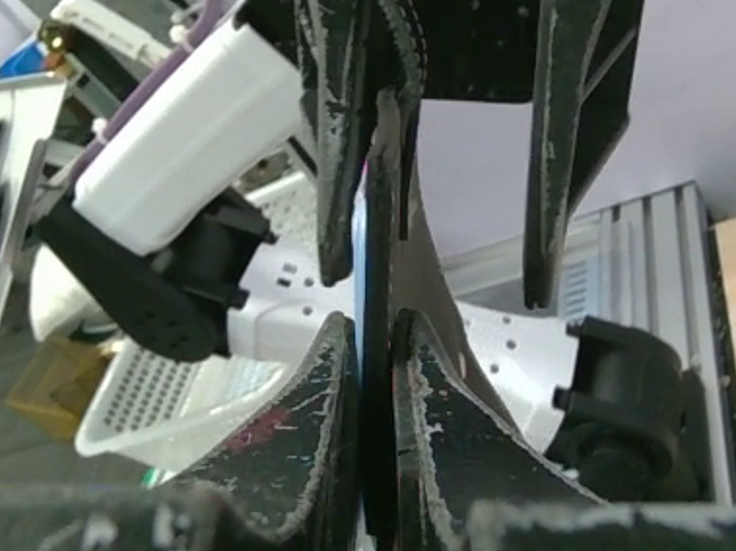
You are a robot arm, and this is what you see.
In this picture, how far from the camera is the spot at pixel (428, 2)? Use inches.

about 7.7 inches

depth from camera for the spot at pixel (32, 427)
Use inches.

about 118.8 inches

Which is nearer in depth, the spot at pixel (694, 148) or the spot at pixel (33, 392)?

the spot at pixel (694, 148)

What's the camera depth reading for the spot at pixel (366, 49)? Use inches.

about 6.3 inches

